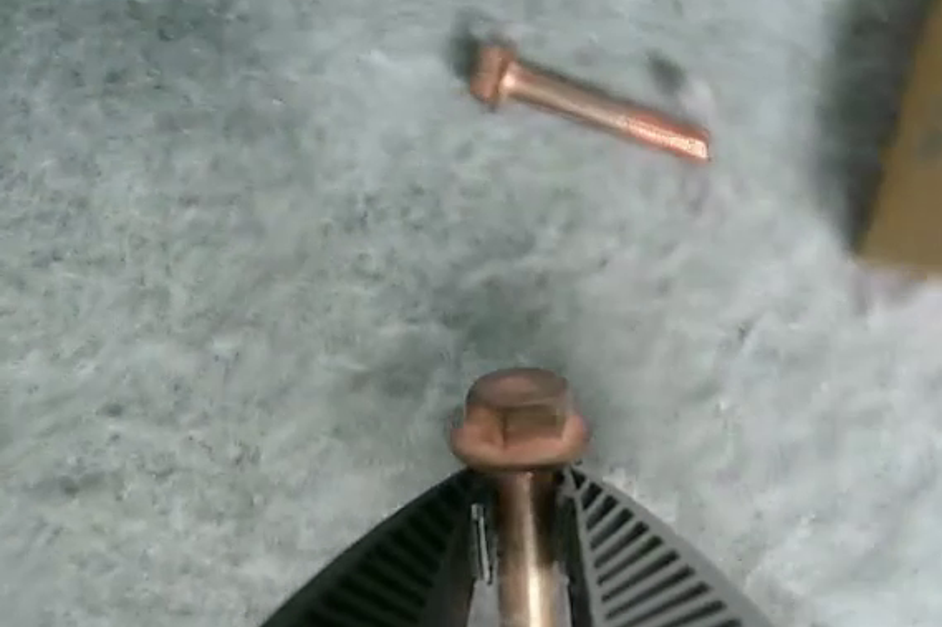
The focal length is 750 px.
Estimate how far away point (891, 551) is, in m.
0.27
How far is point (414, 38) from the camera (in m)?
0.22
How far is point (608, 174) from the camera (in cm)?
23.1
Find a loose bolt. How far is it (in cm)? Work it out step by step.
Pixel: (585, 105)
Edge pixels: (466, 61), (708, 161)
Apparent span = sqrt((708 - 466)^2 + (161 - 61)^2) = 262 px
Actual span: about 7.8 cm
Distance from the camera = focal length * actual span / apparent span = 750 * 7.8 / 262 = 22.3 cm
